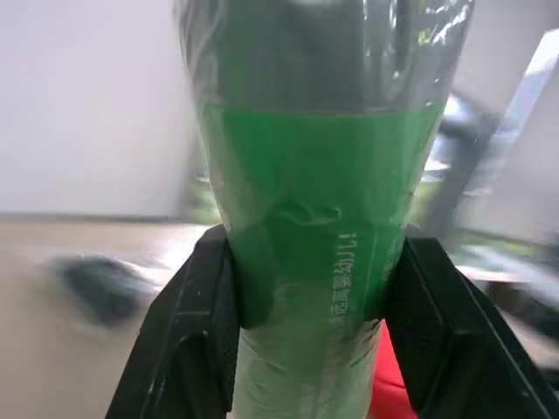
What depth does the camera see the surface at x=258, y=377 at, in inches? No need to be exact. Approximately 3 inches
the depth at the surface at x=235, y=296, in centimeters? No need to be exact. Approximately 8 centimeters
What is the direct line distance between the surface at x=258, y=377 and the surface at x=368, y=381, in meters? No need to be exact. Approximately 0.03 meters
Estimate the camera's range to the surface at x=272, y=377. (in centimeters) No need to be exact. Approximately 8 centimeters
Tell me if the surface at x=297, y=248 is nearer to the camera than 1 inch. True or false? False
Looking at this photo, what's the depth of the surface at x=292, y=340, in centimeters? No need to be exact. Approximately 8 centimeters
